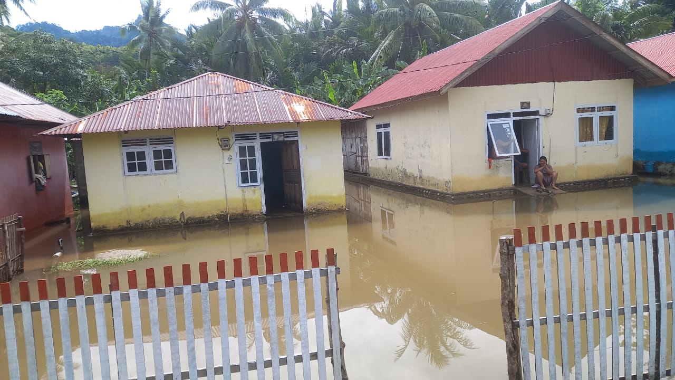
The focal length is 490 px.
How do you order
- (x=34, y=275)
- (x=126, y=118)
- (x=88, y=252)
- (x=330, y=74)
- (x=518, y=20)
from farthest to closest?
(x=330, y=74), (x=518, y=20), (x=126, y=118), (x=88, y=252), (x=34, y=275)

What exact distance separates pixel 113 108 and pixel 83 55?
48.9 feet

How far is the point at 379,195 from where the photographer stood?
15.6 m

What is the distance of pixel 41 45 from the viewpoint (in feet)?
69.7

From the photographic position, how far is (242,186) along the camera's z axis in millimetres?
12008

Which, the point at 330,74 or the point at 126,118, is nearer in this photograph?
the point at 126,118

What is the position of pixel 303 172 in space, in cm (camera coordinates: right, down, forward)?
(-85, -43, 1217)

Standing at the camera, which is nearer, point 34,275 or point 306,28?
point 34,275

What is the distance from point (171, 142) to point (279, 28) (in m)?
18.5

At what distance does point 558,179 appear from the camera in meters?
13.8

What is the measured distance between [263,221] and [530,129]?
8.21 m

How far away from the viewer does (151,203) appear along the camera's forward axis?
11.6 m

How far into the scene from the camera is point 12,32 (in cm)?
2917

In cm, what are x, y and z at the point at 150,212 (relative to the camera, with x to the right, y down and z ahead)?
(-447, 55, 1164)

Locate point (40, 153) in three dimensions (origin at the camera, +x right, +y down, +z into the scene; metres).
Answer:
(-7.96, -0.97, 13.08)

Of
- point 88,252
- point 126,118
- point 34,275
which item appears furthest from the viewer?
point 126,118

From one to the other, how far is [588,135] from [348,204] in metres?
7.17

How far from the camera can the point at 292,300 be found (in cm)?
616

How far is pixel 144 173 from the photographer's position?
37.9ft

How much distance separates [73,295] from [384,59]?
2091cm

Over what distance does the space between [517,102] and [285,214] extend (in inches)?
274

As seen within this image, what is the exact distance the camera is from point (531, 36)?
42.8ft

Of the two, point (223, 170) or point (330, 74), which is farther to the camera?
point (330, 74)
